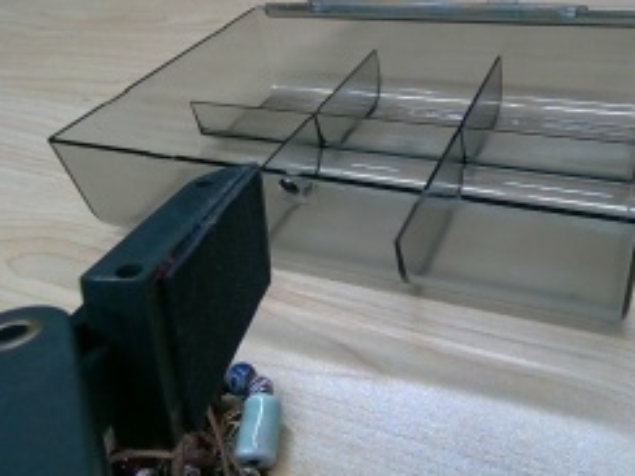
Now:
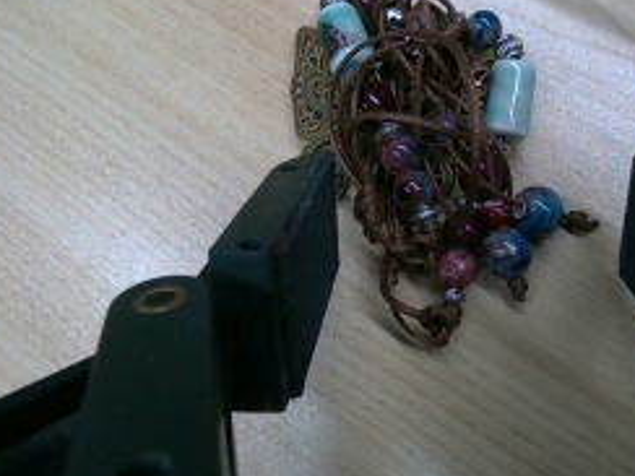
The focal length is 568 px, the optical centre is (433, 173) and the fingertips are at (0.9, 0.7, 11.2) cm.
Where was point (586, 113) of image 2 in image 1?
[334, 430]
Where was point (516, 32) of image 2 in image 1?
[271, 375]
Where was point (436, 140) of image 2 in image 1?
out of view
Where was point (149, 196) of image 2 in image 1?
out of view
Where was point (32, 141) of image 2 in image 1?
out of view
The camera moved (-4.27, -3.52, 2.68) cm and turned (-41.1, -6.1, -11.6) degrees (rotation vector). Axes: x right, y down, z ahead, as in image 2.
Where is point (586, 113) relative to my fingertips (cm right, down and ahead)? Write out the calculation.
Same point in image 1: (334, 430)
Lens distortion: small
Without the rotation = (334, 430) rotated by (41.1, 6.1, 11.6) degrees = (395, -14)
Shift in x = 395 - 586 = -191 px
Pixels from centre = 395 - 433 = -38 px
Depth = (focal length × move right - pixels from centre × move ahead) / shift = (568 × (-4.27) - (-38) × 2.68) / (-191) = (-2425.36 - (-101.84)) / (-191) = -2323.52 / (-191) = 12.2 cm
Right of the camera = (x - centre x) × depth / focal length = (586 - 433) × 12.2 / 568 = 3.3 cm
Down from the camera = (y - centre y) × depth / focal length = (113 - 173) × 12.2 / 568 = -1.3 cm
Offset = (right, down, depth) - fingertips = (3.3, -1.3, 12.2) - (0.9, 0.7, 11.2) = (2.4, -2.0, 1.0) cm
Is that point where the fingertips would close? no
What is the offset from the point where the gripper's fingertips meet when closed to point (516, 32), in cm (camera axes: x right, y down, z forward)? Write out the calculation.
Same point in image 1: (271, 375)
Lens distortion: small
Without the rotation = (271, 375) rotated by (41.1, 6.1, 11.6) degrees = (339, -80)
Shift in x = 339 - 516 = -177 px
Pixels from centre = 339 - 433 = -94 px
Depth = (focal length × move right - pixels from centre × move ahead) / shift = (568 × (-4.27) - (-94) × 2.68) / (-177) = (-2425.36 - (-251.92)) / (-177) = -2173.44 / (-177) = 12.3 cm
Right of the camera = (x - centre x) × depth / focal length = (516 - 433) × 12.3 / 568 = 1.8 cm
Down from the camera = (y - centre y) × depth / focal length = (32 - 173) × 12.3 / 568 = -3.1 cm
Offset = (right, down, depth) - fingertips = (1.8, -3.1, 12.3) - (0.9, 0.7, 11.2) = (0.9, -3.8, 1.1) cm
Is that point where the fingertips would close? no
